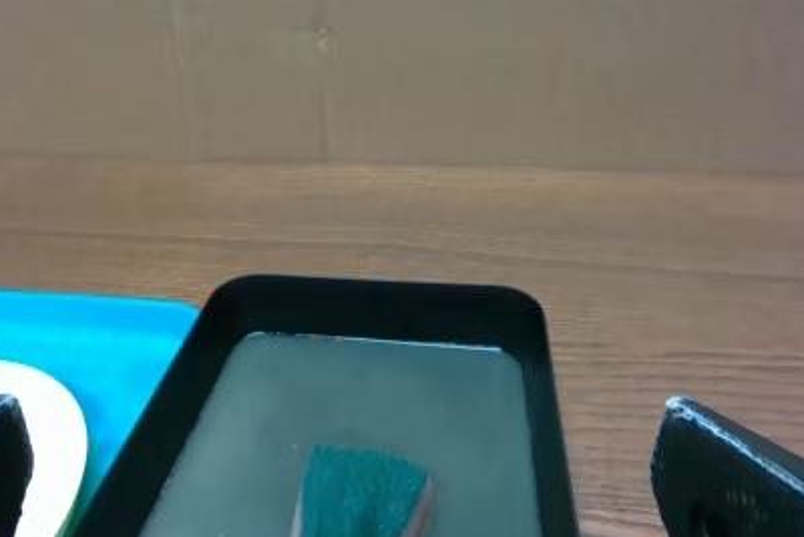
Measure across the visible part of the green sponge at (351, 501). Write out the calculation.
Actual span ~ 5.4 cm
Endpoints: (298, 501), (431, 501)
Span in pixels = 431 - 298 = 133 px
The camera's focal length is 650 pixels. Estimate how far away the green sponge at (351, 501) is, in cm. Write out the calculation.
Depth = focal length * actual span / span in pixels = 650 * 5.4 / 133 = 26.4 cm
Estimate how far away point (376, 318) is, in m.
0.386
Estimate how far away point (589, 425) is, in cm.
32.7
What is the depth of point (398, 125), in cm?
62.3
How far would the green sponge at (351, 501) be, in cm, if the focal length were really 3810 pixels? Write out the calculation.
Depth = focal length * actual span / span in pixels = 3810 * 5.4 / 133 = 154.7 cm
